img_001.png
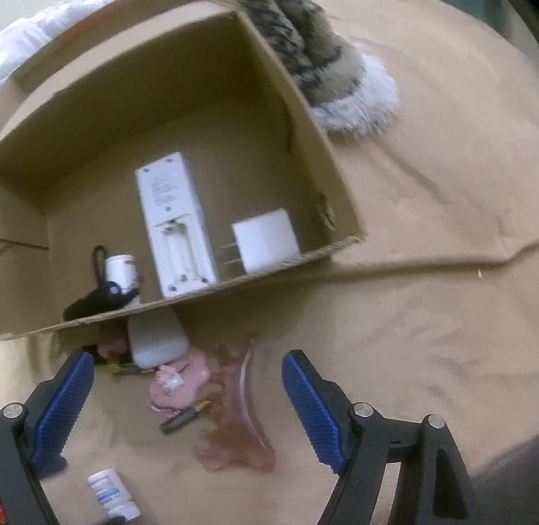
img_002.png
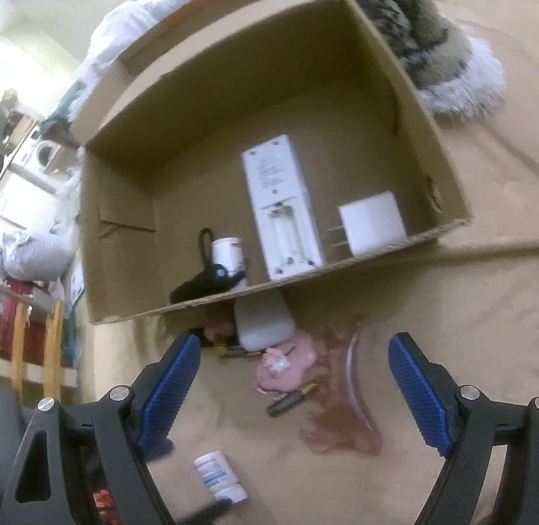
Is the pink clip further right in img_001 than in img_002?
No.
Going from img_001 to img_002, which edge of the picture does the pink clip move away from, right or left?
Left.
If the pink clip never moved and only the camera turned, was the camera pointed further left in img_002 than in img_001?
Yes.
